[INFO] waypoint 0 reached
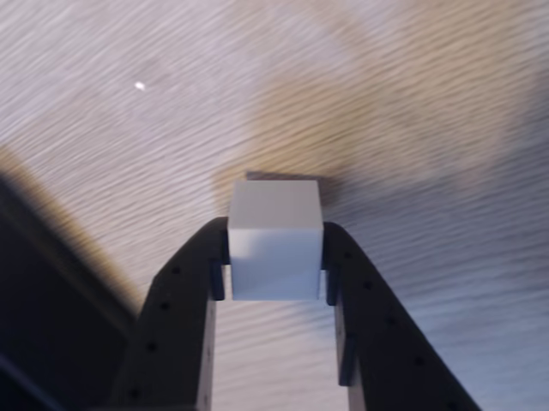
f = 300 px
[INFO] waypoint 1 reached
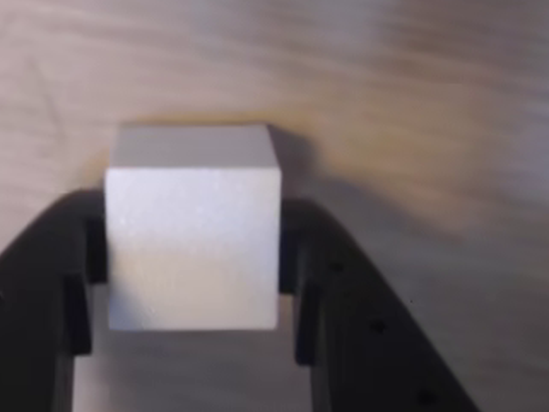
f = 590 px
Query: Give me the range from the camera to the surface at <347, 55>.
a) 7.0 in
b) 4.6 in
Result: b
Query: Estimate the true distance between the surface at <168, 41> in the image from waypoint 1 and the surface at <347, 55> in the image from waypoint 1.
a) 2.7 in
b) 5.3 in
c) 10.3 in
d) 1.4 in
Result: d
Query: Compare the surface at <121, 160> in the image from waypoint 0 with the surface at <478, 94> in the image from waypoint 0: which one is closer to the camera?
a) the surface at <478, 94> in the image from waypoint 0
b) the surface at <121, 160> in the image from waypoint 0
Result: a
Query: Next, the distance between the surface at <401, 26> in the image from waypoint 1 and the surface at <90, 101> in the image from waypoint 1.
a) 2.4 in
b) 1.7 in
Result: a
